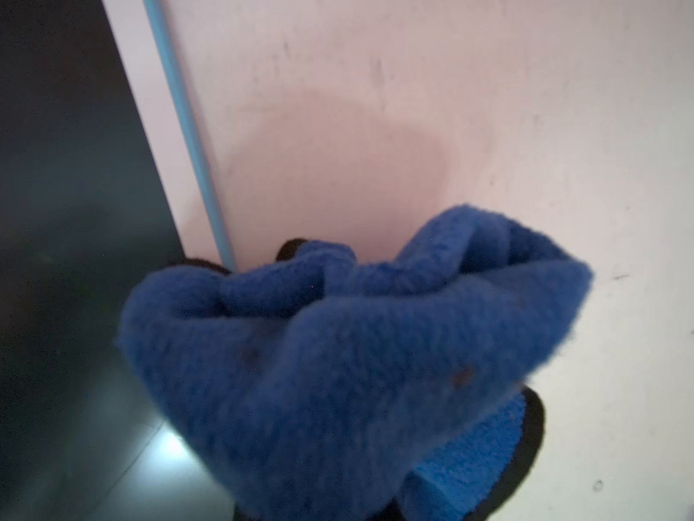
How much more distant than the spot at (x=404, y=194) is the spot at (x=542, y=391)?
=> 2.3 centimetres
How much more distant than the spot at (x=33, y=221) is the spot at (x=167, y=473)?
=> 2.0 centimetres
How much more distant than the spot at (x=47, y=148) is the spot at (x=590, y=195)?
=> 2.6 centimetres
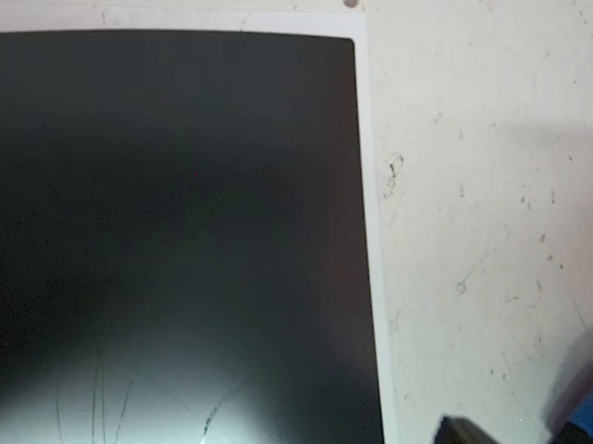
How much more distant than the white-framed drawing tablet at pixel (x=153, y=209) is the spot at (x=404, y=287)?
=> 6.1 centimetres
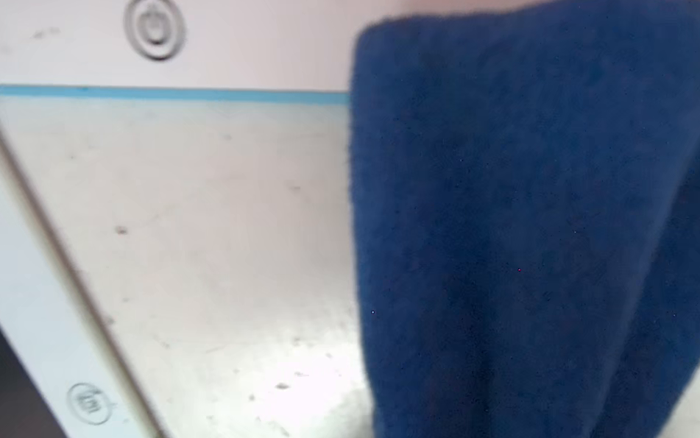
How much more distant than the spot at (x=124, y=45) is the spot at (x=69, y=324)?
=> 2.8 centimetres
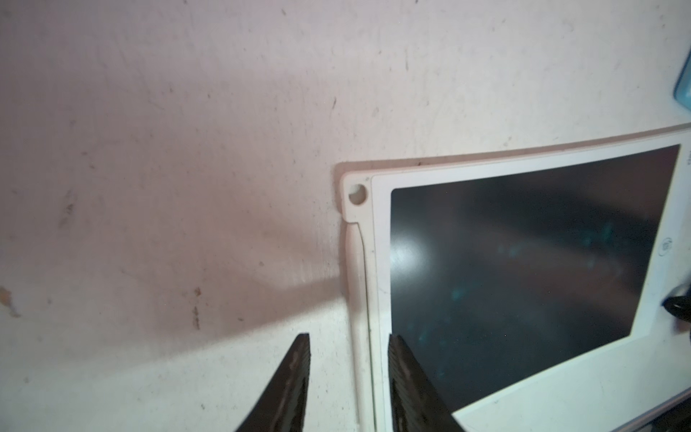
How much more distant than the table at pixel (x=150, y=150) is the drawing tablet at pixel (x=524, y=269)?
=> 6.0 centimetres
